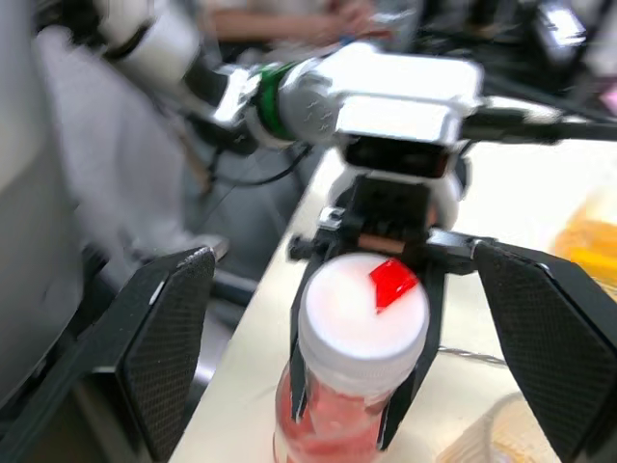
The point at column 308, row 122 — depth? 298mm
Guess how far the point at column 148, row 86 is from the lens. 303mm
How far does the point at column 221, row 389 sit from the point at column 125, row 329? 246mm
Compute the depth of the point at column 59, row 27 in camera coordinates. 248mm
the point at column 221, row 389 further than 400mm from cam No
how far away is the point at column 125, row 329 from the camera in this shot 62mm
